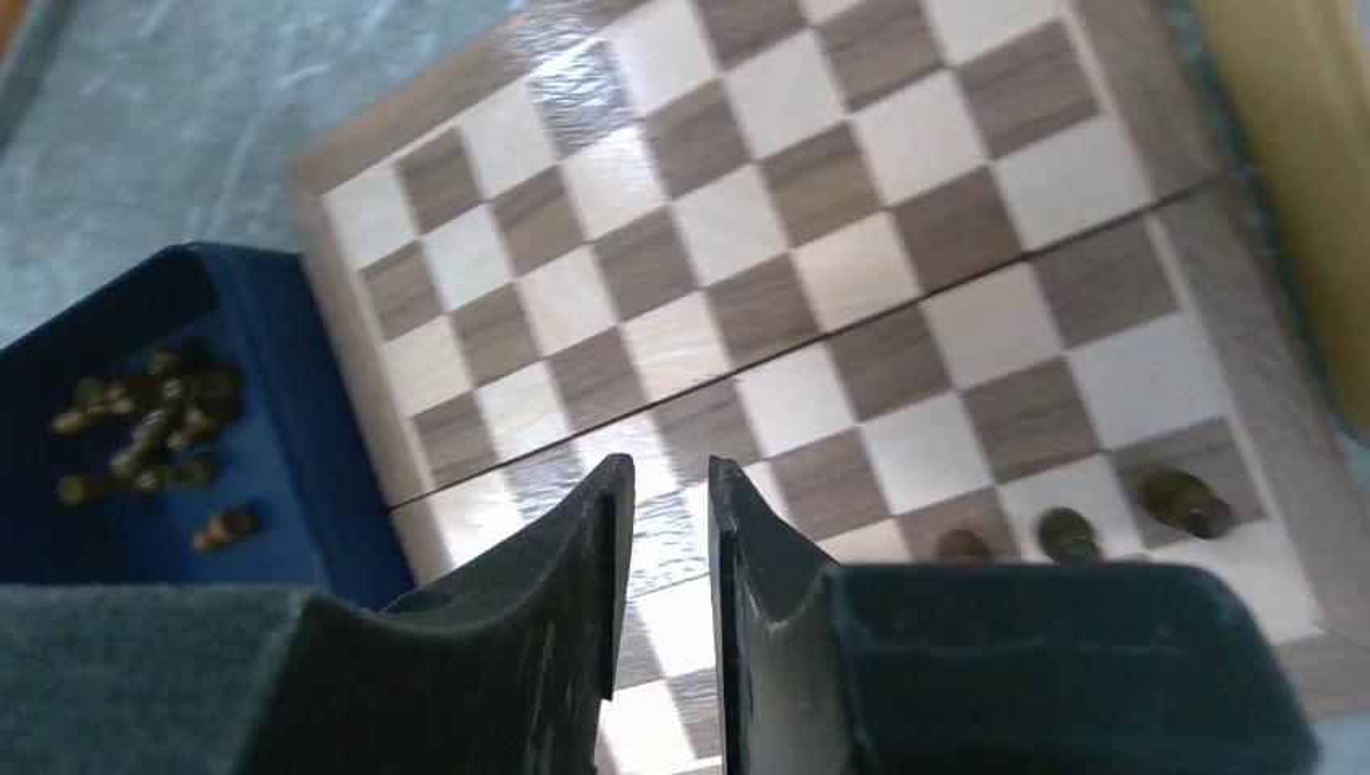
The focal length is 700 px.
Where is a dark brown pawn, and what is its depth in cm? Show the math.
Location: (1068, 541)
Edge pixels: (1041, 545), (1092, 529)
Span in pixels = sqrt((1092 - 1041)^2 + (545 - 529)^2) = 53 px
Physical span: about 1.4 cm
Distance from the camera = focal length * physical span / span in pixels = 700 * 1.4 / 53 = 18.5 cm
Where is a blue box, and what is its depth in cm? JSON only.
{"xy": [225, 294], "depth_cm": 24.2}
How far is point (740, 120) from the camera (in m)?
0.218
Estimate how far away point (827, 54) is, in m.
0.209
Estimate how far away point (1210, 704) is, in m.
0.030
